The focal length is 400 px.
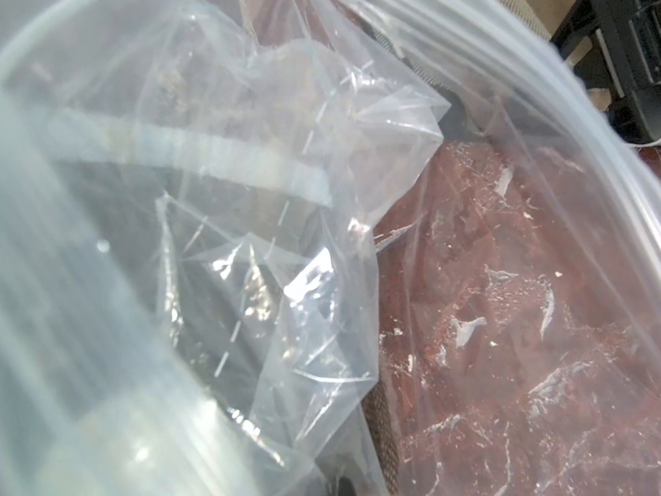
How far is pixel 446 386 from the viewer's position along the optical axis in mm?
196

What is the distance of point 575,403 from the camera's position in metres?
0.22

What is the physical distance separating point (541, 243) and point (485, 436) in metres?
0.13

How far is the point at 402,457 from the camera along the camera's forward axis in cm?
17.4

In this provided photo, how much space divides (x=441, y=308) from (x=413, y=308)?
18mm

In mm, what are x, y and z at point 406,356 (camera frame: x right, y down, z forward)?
(37, 50, 195)

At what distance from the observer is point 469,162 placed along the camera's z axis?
26.8 centimetres

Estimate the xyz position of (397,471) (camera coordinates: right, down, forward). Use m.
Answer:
(0.029, 0.090, 0.171)

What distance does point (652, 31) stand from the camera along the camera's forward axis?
0.18 metres

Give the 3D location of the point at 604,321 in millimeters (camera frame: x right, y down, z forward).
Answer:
(170, 43, 250)

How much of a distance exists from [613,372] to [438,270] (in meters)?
0.12

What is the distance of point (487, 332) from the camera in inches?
8.53

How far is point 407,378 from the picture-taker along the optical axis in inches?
7.51

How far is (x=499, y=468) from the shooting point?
18.7 centimetres

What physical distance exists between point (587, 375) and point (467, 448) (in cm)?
9.4

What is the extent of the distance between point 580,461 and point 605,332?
79mm

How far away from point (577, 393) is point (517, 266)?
0.07 m

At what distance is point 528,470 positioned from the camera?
0.627ft
